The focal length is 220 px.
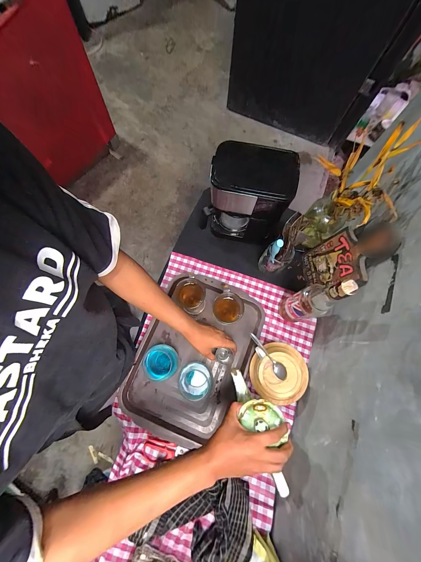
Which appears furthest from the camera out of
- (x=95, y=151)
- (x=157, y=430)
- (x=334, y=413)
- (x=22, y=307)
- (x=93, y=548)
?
(x=95, y=151)

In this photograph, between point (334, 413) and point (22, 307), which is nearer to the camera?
point (22, 307)

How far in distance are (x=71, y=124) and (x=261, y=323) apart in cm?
172.5

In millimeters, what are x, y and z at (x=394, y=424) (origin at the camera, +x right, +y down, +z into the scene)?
(269, 209, 324)

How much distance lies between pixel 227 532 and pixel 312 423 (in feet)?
0.958

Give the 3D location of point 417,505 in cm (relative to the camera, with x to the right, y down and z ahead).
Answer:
(24.6, 26.6, 26.4)

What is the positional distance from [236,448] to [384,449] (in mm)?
221

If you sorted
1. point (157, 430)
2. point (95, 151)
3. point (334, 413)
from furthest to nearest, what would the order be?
point (95, 151)
point (157, 430)
point (334, 413)

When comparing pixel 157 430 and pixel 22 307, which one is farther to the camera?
pixel 157 430

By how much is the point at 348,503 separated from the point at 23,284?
0.554 meters

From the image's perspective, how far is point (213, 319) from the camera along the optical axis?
26.48 inches

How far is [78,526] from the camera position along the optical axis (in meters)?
0.280

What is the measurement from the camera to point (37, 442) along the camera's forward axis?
282 millimetres

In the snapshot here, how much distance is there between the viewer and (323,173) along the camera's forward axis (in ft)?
5.618

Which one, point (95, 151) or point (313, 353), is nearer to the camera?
point (313, 353)

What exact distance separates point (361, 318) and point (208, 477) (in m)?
0.429

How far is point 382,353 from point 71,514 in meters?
0.523

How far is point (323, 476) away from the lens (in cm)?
42.9

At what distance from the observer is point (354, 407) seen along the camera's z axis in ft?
1.368

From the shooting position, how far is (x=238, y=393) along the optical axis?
490mm

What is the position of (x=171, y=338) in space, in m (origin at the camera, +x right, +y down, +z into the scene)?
(-0.114, 0.170, 0.654)

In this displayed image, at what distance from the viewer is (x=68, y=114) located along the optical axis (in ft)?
4.509

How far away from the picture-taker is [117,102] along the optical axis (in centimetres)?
174.2
